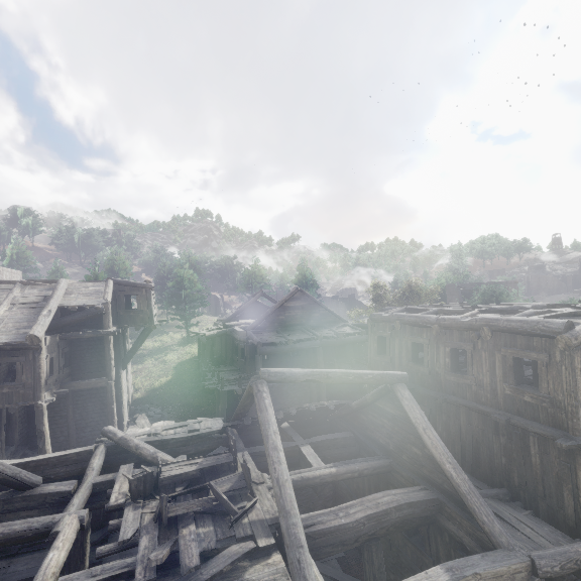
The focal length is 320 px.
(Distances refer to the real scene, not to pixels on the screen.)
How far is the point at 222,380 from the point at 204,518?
41.0 ft

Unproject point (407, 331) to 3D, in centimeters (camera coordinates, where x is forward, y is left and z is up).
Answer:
(1412, -515, -185)

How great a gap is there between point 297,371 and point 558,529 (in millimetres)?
8194

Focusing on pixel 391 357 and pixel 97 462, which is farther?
pixel 391 357

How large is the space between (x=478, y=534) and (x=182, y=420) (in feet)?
63.9

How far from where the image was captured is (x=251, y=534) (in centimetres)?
731

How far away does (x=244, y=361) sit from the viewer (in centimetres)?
2352

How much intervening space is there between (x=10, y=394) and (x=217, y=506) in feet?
42.2

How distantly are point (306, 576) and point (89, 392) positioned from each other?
19.0 metres

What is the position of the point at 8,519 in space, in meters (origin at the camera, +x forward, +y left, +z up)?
(8.95, 7.63, -6.25)

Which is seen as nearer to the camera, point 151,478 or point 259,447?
point 151,478

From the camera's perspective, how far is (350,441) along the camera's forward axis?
12.5m

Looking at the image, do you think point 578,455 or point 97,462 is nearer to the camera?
point 578,455

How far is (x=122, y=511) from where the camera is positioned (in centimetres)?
1239

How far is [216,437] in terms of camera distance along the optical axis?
528 inches

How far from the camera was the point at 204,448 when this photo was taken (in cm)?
1317

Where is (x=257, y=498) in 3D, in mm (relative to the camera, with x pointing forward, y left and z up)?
(8239, 823, -5322)

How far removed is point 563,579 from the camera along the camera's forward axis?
10362mm

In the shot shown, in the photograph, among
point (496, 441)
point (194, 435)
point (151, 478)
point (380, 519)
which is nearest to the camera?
point (380, 519)

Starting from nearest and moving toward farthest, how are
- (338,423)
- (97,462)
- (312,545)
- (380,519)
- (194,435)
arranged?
(312,545)
(380,519)
(97,462)
(194,435)
(338,423)

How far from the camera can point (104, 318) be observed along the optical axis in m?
18.6

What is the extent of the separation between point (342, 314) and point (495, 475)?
6173 cm

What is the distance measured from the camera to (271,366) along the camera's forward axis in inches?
935
